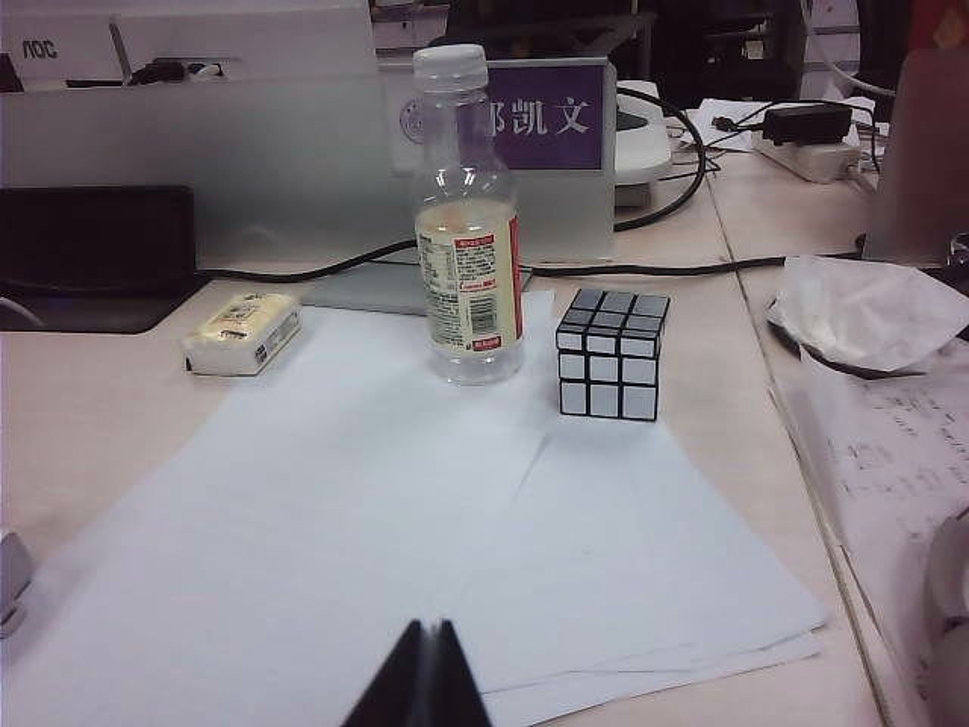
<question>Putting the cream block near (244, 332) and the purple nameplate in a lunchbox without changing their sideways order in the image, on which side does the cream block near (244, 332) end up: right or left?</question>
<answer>Left.</answer>
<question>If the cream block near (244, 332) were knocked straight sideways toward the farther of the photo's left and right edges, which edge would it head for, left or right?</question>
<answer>Right.</answer>
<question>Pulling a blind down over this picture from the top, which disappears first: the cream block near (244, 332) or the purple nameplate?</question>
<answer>The purple nameplate.</answer>
